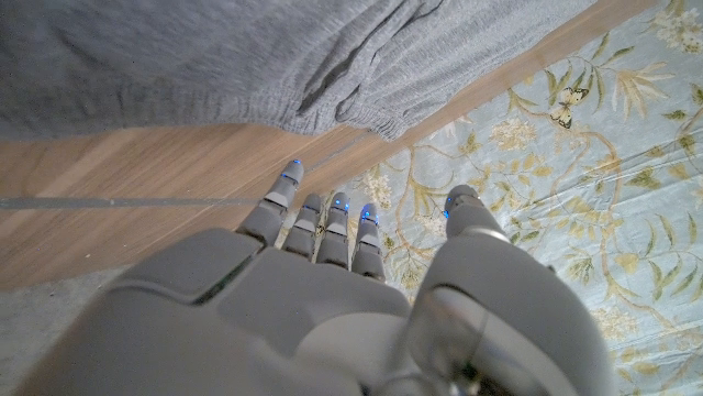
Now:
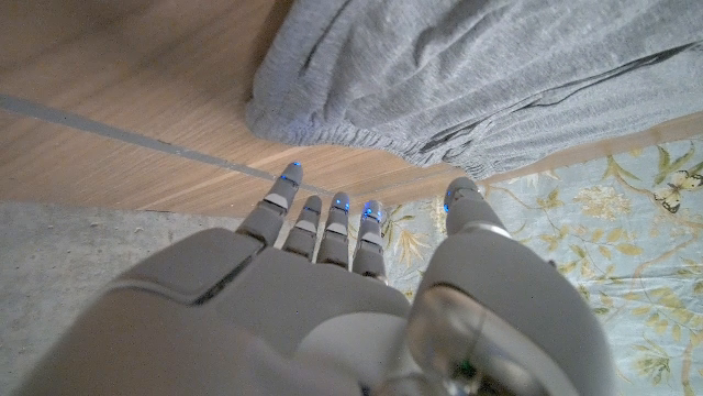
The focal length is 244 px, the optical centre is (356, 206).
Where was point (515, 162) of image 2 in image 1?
[424, 109]
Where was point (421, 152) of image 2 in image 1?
[299, 114]
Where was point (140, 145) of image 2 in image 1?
out of view
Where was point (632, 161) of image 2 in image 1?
[527, 89]
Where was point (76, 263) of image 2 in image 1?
out of view
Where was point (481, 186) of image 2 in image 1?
[405, 148]
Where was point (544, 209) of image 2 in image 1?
[466, 155]
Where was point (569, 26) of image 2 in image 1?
out of view
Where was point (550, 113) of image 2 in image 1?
[439, 34]
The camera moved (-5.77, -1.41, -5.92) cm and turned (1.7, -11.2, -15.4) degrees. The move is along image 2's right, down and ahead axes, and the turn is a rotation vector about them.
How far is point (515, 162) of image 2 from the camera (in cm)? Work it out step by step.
In image 1: (424, 109)
Lens distortion: small, but non-square pixels can throw off triangulation
Depth by eye ≈ 37.3 cm
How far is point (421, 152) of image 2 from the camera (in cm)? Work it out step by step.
In image 1: (299, 114)
Lens distortion: small, but non-square pixels can throw off triangulation
Depth by eye ≈ 26.4 cm
